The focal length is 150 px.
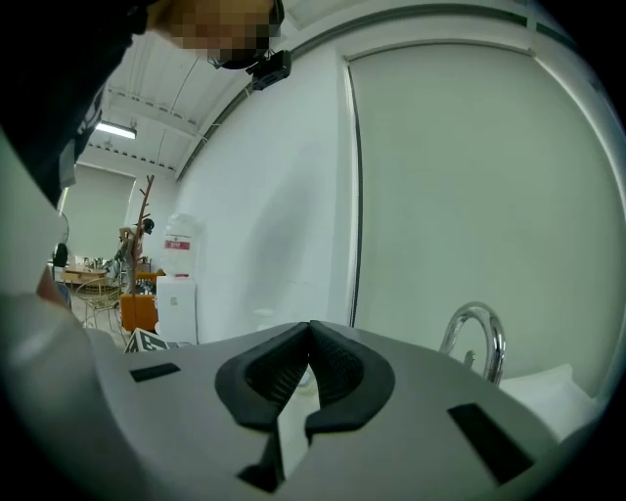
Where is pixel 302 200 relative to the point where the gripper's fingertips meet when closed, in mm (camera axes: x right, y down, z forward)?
(-26, -199, 335)

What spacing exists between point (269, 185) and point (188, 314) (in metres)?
1.067

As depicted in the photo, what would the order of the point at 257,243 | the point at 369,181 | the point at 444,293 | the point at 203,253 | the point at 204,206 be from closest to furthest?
the point at 444,293
the point at 369,181
the point at 257,243
the point at 203,253
the point at 204,206

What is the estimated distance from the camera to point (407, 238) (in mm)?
400

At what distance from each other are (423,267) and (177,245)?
135.3cm

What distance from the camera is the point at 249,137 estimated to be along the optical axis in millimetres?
757

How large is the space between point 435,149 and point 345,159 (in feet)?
1.073

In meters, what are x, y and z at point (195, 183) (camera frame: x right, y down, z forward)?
(-1.438, -0.777, 1.428)

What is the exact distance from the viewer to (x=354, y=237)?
1.569 ft

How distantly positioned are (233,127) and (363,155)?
129.8 centimetres

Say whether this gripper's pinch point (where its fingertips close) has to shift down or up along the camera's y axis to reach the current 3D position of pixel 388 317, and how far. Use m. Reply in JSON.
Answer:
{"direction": "down", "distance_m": 0.159}

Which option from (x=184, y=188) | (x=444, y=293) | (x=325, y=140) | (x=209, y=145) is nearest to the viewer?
(x=444, y=293)

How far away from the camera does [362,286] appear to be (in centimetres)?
45.1

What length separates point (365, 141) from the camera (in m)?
0.510

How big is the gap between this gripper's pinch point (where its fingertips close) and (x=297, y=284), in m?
0.313

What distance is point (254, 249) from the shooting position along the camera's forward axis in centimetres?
54.1

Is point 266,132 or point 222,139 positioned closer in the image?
point 266,132

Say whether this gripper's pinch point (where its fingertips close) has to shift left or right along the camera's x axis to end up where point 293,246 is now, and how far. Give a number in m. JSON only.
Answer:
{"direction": "left", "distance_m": 0.052}

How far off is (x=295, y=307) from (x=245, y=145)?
3.192ft

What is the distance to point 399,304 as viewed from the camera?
38.3 centimetres

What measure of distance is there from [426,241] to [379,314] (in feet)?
0.860

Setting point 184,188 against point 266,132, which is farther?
point 184,188

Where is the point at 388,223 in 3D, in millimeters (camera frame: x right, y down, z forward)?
(238, -76, 435)

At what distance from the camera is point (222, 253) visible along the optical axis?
2.276ft

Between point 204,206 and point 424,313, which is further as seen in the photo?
point 204,206

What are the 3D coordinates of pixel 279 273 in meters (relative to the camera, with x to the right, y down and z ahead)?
(-0.109, 0.083, 0.456)

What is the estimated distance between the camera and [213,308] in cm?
70.3
